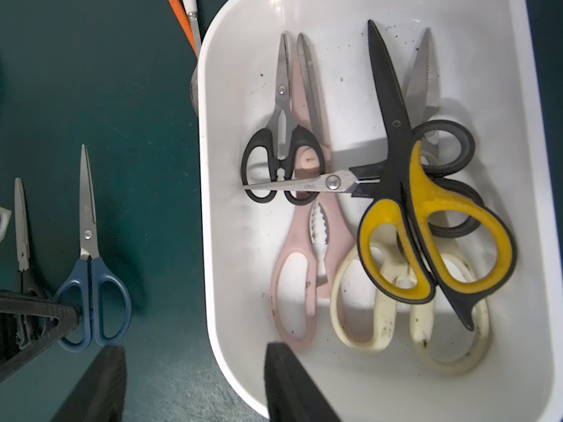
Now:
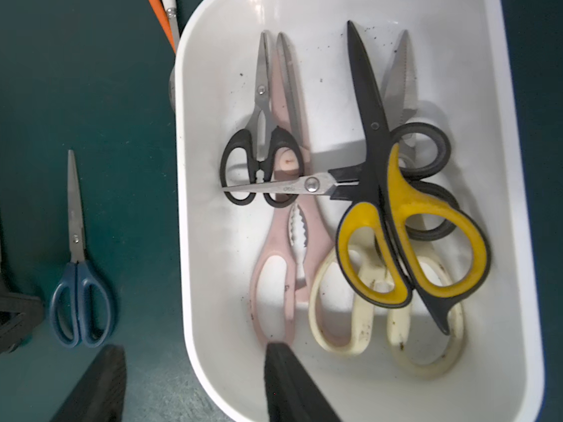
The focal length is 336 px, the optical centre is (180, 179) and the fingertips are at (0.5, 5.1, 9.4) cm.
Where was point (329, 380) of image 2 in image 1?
[349, 377]
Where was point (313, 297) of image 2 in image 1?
[335, 294]
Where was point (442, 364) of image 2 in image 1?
[467, 362]
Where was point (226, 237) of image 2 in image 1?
[247, 234]
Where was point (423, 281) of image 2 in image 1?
[447, 277]
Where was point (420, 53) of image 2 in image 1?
[443, 51]
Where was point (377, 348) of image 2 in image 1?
[399, 344]
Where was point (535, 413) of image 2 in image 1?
out of view
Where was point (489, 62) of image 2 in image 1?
[513, 59]
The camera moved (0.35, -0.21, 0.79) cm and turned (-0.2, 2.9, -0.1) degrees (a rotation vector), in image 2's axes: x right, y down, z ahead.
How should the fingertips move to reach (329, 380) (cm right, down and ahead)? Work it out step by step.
In image 1: (349, 377)
Lens distortion: small
With the camera's turn undone = (349, 377) rotated by (0.2, -2.9, 0.1) degrees = (328, 371)
Parallax in y = 371 − 380 = -9 px, too small to triangulate
Estimated depth ≈ 21.9 cm
Right of the camera ≈ 9.7 cm
Down from the camera ≈ 12.3 cm
From the fingertips = (right, down, depth) − fingertips = (9.7, 12.3, 21.9) − (0.5, 5.1, 9.4) = (9.2, 7.2, 12.5) cm
Between the fingers? no
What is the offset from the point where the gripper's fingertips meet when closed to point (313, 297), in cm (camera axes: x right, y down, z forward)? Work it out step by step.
In image 1: (335, 294)
Lens distortion: small
With the camera's turn undone = (335, 294) rotated by (0.2, -2.9, 0.1) degrees = (314, 290)
Parallax in y = 290 − 297 = -7 px, too small to triangulate
Estimated depth ≈ 22.1 cm
Right of the camera ≈ 8.8 cm
Down from the camera ≈ 7.3 cm
From the fingertips = (right, down, depth) − fingertips = (8.8, 7.3, 22.1) − (0.5, 5.1, 9.4) = (8.3, 2.2, 12.7) cm
Between the fingers? no
